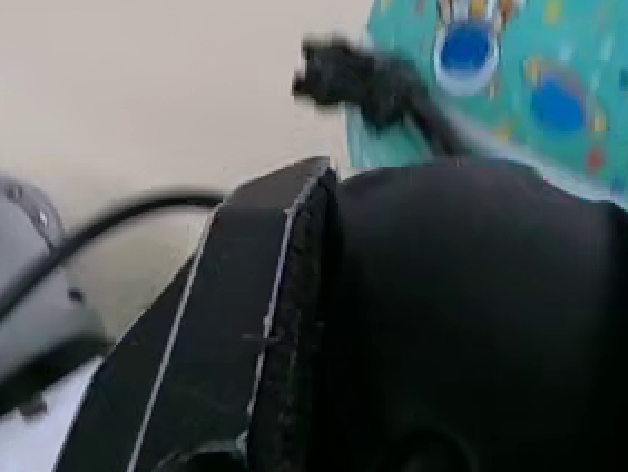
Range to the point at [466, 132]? 23.1 cm.
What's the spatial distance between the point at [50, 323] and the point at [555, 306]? 21.9 cm.
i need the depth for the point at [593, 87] 21.6 cm.
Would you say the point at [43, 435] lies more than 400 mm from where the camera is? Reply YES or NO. NO.
